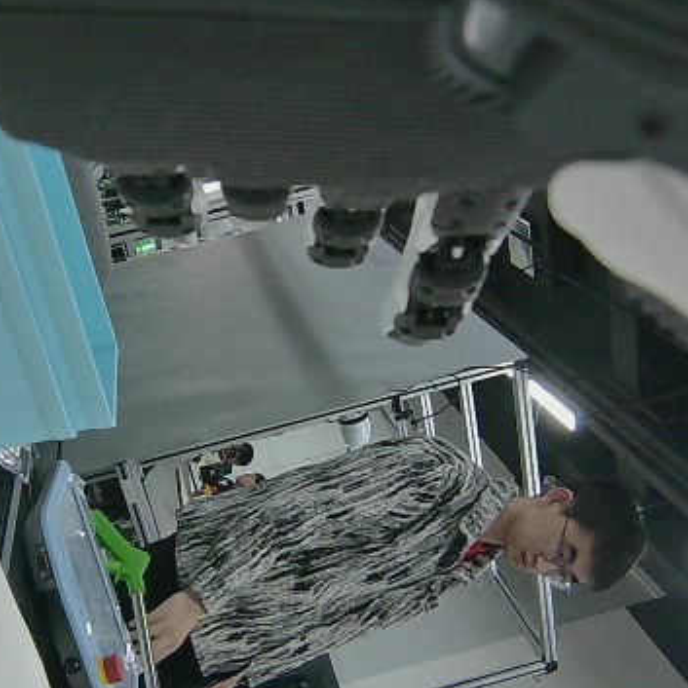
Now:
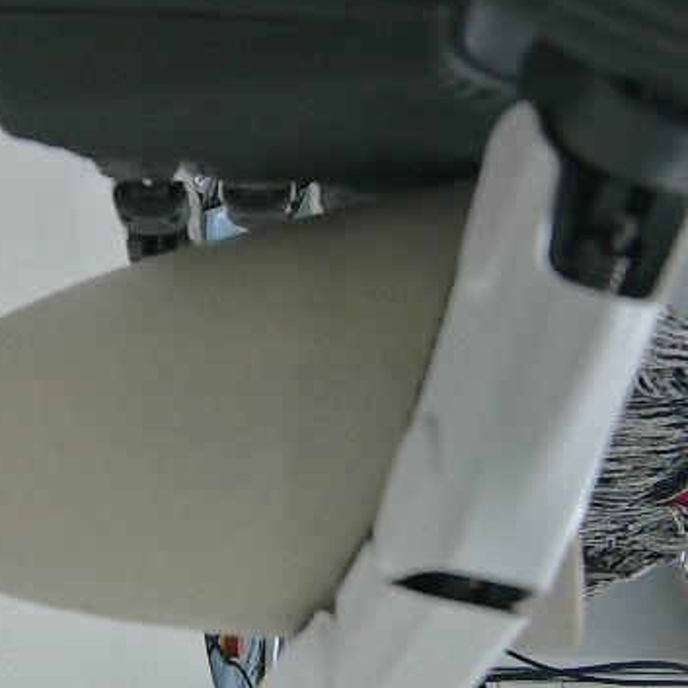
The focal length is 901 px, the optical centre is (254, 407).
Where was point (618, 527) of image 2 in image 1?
[426, 592]
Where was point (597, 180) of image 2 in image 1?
on the gripper
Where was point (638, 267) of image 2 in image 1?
on the gripper
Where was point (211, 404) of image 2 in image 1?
out of view
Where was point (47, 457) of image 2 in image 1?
out of view
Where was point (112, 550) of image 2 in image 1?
out of view
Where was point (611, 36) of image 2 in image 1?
on the gripper
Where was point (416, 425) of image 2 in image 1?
out of view
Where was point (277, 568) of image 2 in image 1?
out of view
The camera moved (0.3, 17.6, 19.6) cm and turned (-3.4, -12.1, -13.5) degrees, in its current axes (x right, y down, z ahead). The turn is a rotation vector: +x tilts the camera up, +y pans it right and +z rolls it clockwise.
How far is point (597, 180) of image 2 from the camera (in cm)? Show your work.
Match in image 1: it moves with the camera, so can't triangulate
Estimated depth ≈ 7.1 cm
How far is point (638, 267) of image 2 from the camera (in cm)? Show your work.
Match in image 1: it moves with the camera, so can't triangulate
Estimated depth ≈ 7.4 cm
